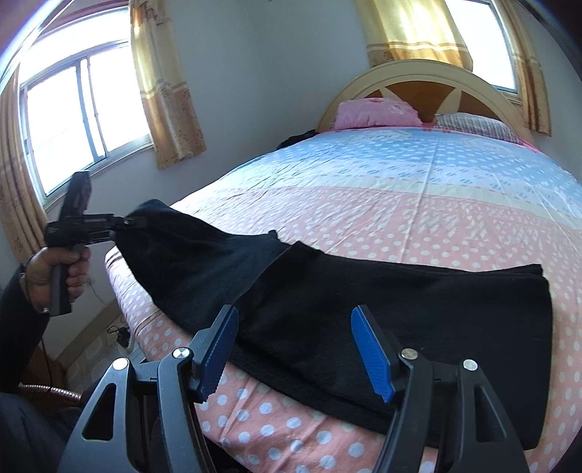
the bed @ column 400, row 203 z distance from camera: 338 millimetres
